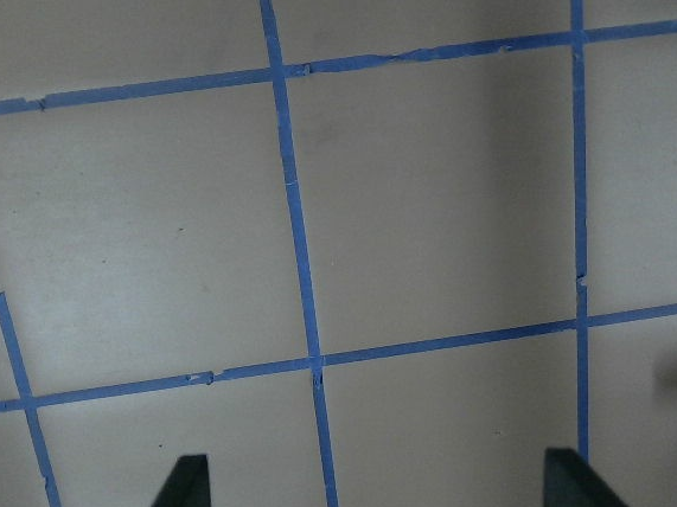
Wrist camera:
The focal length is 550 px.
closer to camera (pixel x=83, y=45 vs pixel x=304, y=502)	Pixel x=83, y=45
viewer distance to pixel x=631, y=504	54.0 cm
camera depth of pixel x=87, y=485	48.3 cm
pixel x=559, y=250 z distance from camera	47.8 cm
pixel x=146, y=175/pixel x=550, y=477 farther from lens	Pixel x=146, y=175
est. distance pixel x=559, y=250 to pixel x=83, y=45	41.4 cm
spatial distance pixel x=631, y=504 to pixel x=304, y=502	32.4 cm
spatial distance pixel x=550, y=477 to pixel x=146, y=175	37.6 cm
